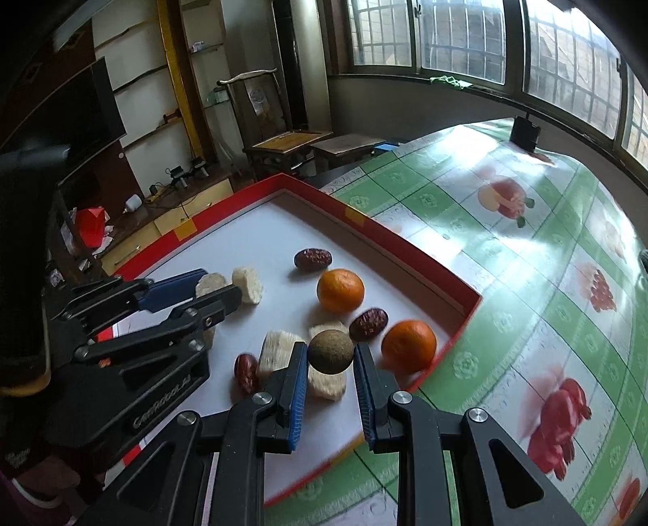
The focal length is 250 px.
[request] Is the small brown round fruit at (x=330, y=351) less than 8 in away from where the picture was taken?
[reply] Yes.
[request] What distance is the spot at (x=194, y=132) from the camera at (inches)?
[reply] It's roughly 53.9 in from the lens.
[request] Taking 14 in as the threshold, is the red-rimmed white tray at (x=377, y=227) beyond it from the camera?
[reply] No.
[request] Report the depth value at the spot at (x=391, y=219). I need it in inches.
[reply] The camera is 10.3 in from the spot at (x=391, y=219).
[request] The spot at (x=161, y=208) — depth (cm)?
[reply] About 131.8 cm from the camera.
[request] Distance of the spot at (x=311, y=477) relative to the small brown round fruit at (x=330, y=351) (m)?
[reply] About 0.066 m, straight-line.
